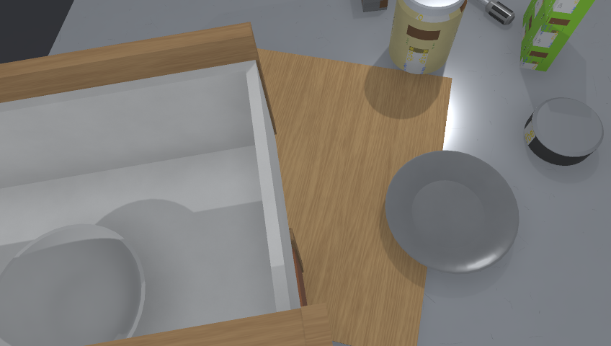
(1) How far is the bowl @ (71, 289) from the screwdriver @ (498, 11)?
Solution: approximately 64.7cm
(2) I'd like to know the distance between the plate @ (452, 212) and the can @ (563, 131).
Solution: approximately 17.1cm
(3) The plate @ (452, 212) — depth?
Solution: approximately 55.7cm
